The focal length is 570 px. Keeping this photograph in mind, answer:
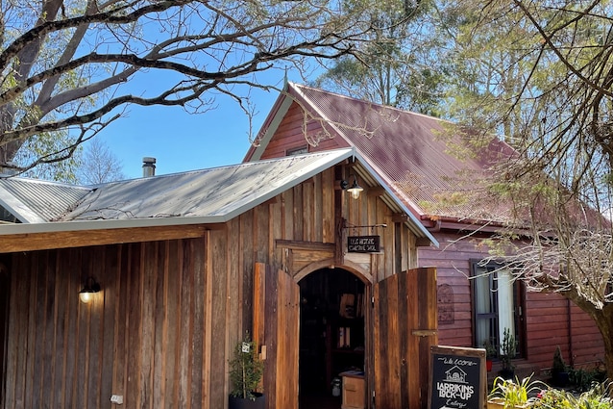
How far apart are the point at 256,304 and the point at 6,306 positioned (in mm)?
4878

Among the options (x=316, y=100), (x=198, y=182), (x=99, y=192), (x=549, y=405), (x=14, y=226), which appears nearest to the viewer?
(x=14, y=226)

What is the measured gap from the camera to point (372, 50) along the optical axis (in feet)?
26.5

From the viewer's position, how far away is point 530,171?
17.6 ft

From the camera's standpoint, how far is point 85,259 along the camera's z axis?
6757mm

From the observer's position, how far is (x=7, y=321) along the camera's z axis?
27.8ft

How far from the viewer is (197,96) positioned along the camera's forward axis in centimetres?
735

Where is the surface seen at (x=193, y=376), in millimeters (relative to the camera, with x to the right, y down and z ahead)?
(-1104, 1682, 5497)

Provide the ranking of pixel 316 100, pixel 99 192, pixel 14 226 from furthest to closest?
pixel 316 100
pixel 99 192
pixel 14 226

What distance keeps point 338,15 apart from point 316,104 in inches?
157

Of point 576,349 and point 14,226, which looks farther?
point 576,349

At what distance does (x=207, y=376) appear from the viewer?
5400 millimetres

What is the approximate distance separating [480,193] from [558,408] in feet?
11.1

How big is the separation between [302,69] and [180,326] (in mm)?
3941

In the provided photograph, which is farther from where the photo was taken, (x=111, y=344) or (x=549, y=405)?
(x=111, y=344)

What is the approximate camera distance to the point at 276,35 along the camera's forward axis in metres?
7.53

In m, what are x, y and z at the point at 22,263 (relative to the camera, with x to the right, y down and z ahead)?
(-3.84, 0.80, 7.67)

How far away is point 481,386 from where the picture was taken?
653cm

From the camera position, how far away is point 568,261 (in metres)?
5.67

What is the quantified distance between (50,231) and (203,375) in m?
2.01

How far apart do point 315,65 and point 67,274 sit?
4.35 meters

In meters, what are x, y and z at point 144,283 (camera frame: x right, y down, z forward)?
(-1.74, 0.85, 6.08)

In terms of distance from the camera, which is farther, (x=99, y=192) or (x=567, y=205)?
(x=99, y=192)
